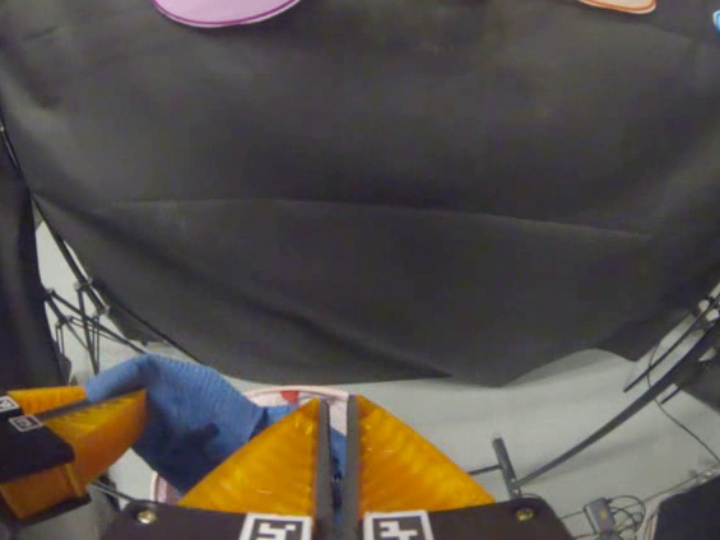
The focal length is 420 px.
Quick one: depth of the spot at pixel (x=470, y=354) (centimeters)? 89.9 centimeters or so.
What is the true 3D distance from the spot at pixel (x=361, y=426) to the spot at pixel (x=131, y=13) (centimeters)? Around 61.2 centimeters, point to point.
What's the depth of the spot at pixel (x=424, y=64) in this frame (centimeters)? About 42.9 centimeters.
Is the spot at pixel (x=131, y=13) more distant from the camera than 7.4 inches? yes
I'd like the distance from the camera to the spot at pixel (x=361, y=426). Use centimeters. The depth is 12.3 centimeters.
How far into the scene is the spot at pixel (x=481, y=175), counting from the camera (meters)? Around 0.526 meters.
